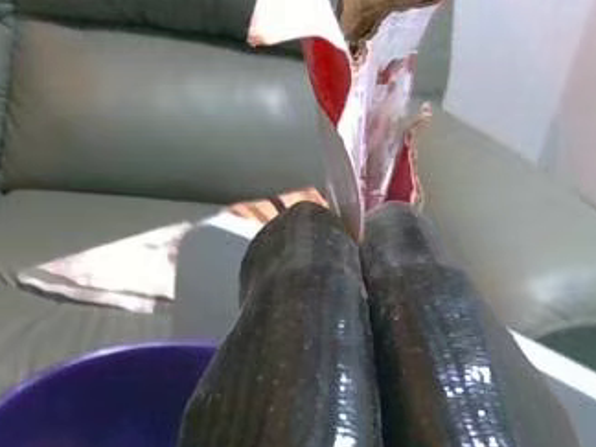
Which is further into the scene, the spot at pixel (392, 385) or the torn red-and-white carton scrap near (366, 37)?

The more distant is the torn red-and-white carton scrap near (366, 37).

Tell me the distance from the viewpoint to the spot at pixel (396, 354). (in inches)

Its depth is about 2.6 in.

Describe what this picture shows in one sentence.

Two dark gripper fingers hold a torn piece of packaging, with more torn packaging, a purple container and a greyish sofa around them.

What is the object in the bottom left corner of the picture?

It is a purple round container, like a bowl or bucket, only partly in view.

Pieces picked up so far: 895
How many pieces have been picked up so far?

895 pieces

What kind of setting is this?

Indoors, in front of a sofa

